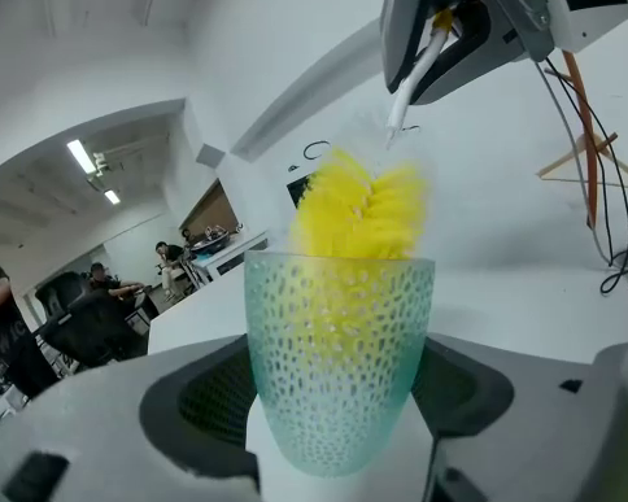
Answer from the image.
(1) nearer the camera? the spot at pixel (201, 204) or the pale green dimpled cup at (336, 363)
Solution: The pale green dimpled cup at (336, 363)
(2) The pale green dimpled cup at (336, 363) from the spot at pixel (401, 68), distance?
Solution: 6.4 inches
(3) Find the distance between the spot at pixel (252, 205) and the camera.
Solution: 66.0 inches
(4) In the actual world, the spot at pixel (472, 288) is how far from the spot at pixel (190, 322)?
Solution: 23.7 inches
